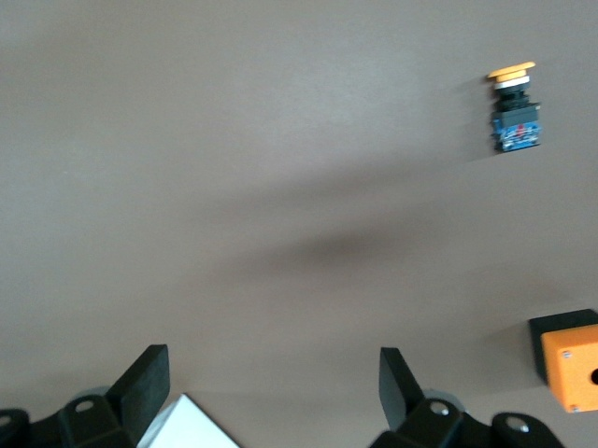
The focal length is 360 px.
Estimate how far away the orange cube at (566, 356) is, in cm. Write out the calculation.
True size ~ 10.3 cm
Endpoints: (562, 313), (572, 412)
Apparent size = sqrt((572 - 562)**2 + (412 - 313)**2) = 100 px
Depth = focal length * true size / apparent size = 360 * 10.3 / 100 = 37.1 cm
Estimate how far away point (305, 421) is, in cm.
49.8
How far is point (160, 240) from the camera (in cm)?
45.5
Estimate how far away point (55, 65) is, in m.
0.416
